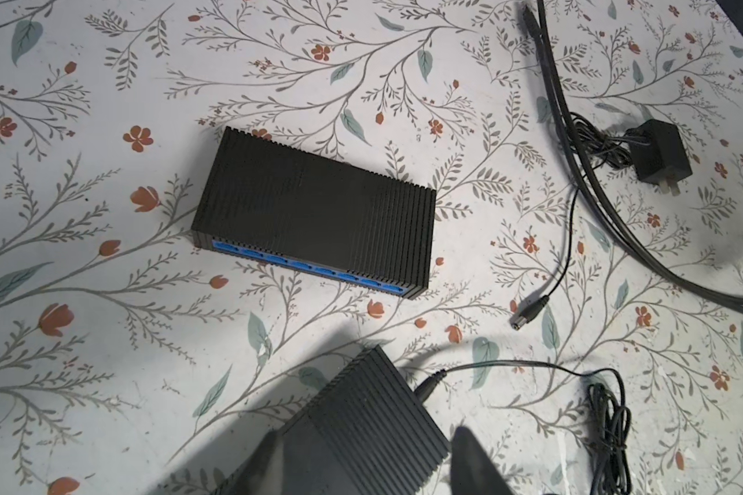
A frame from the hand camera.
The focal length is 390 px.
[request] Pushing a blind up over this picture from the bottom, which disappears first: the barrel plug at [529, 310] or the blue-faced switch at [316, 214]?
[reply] the barrel plug
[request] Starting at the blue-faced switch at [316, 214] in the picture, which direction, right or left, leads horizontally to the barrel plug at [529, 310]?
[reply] right
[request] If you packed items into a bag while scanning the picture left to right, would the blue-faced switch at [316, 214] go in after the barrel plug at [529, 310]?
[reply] no
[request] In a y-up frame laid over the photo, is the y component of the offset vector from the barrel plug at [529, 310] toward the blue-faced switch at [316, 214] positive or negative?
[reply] positive
